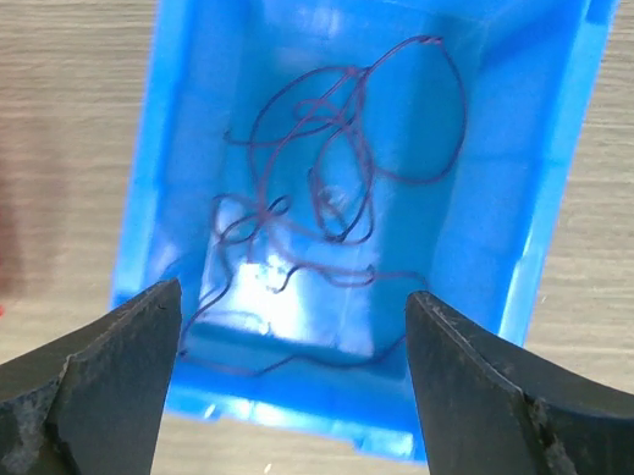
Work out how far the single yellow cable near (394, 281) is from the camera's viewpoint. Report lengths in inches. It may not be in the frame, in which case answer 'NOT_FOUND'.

NOT_FOUND

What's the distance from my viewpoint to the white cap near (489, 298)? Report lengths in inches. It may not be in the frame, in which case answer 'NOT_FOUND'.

NOT_FOUND

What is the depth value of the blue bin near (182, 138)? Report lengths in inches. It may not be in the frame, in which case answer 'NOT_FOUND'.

7.9

